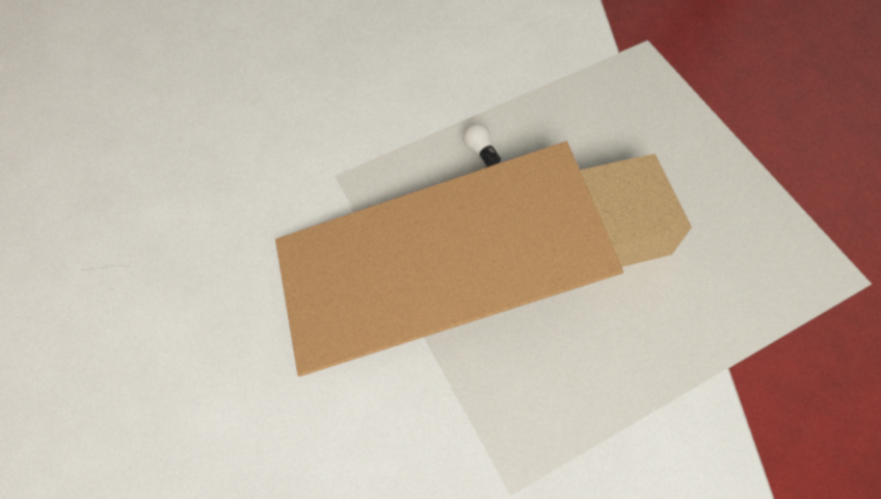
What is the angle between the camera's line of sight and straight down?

~27°

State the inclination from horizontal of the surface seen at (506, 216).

~12°

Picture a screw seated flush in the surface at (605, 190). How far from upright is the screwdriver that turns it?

~0°

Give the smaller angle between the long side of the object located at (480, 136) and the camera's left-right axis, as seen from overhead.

~62°

